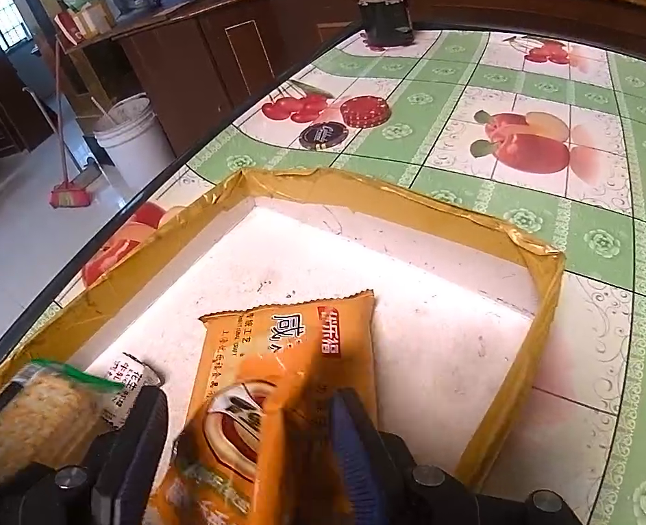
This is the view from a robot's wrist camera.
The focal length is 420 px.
Tell me the distance from the camera to the spot at pixel [276, 497]. [centimetres]
8
How much distance separates the camera from the spot at pixel [366, 210] in centimetres?
20
Could you estimate how far the spot at pixel [118, 70] is from the camera in centimetres?
169
What's the distance from my viewpoint to the spot at pixel [407, 340] in centimetres?
18
